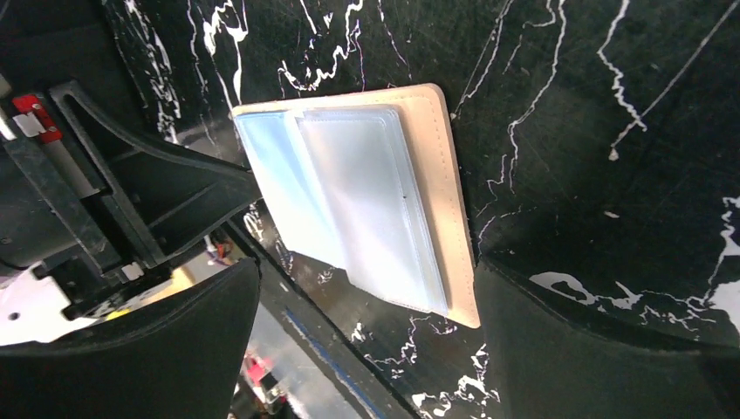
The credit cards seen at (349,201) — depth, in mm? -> about 178 millimetres
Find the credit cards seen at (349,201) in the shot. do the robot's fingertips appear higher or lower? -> lower
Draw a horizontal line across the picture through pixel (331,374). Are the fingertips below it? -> no
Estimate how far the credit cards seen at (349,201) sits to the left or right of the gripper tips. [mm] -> 8 millimetres left
